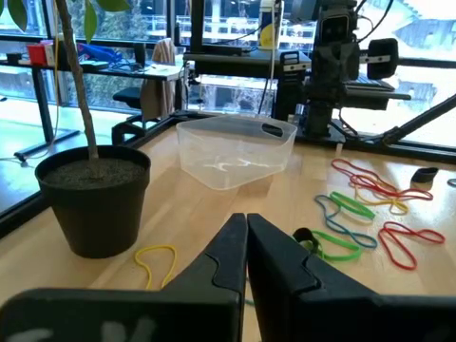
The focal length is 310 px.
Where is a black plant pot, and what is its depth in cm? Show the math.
Position in the image: (98, 213)
Edge pixels: (48, 201), (142, 201)
Span in the image = 142 - 48 = 94 px
Actual span: about 9.4 cm
Distance = focal length * actual span / span in the image = 310 * 9.4 / 94 = 31.0 cm
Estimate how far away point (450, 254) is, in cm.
37.6
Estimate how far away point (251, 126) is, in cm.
66.9
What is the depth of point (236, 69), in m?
1.08
